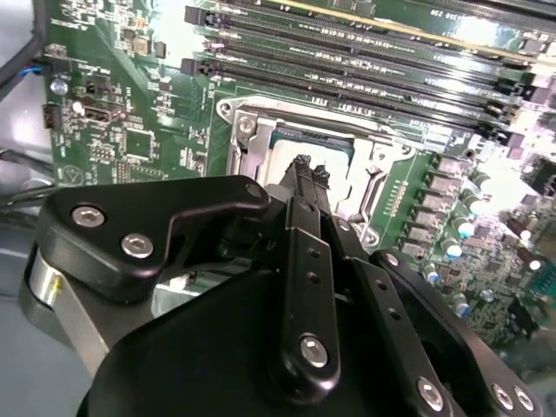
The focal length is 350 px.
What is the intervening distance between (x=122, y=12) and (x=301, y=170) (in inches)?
4.41

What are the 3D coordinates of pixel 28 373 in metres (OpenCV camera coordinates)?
(-0.119, 0.080, 0.164)

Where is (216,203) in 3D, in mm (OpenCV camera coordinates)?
(-17, -1, 97)

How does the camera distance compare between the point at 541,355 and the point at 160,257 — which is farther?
the point at 541,355

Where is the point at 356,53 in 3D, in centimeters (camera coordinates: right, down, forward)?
(3.6, -7.0, 15.6)

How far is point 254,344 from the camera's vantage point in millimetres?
67

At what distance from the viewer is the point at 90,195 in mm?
78

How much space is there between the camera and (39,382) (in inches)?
6.37

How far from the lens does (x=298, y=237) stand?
9.5 cm

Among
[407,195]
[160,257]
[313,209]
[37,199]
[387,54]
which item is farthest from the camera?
[37,199]

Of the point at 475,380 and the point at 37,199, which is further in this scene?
the point at 37,199

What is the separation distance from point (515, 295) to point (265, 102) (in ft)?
0.628

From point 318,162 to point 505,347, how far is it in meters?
0.184

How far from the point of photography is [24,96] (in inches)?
7.72

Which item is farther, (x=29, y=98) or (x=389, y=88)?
(x=29, y=98)

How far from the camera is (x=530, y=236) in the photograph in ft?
0.629

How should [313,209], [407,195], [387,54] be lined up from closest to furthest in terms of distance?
[313,209] < [387,54] < [407,195]

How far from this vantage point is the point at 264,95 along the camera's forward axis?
169 millimetres

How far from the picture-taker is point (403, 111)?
0.166m

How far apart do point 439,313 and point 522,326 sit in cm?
14.9

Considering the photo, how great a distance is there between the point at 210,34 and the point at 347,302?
5.19 inches

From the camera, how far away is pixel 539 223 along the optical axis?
0.616ft

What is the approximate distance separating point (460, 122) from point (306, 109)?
0.075 meters
